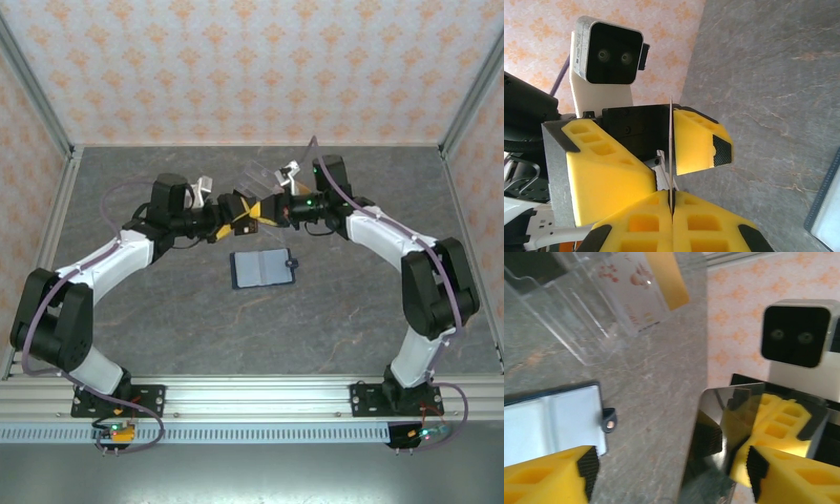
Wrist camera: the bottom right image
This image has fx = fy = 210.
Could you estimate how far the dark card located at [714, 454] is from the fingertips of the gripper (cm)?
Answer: 1.9 centimeters
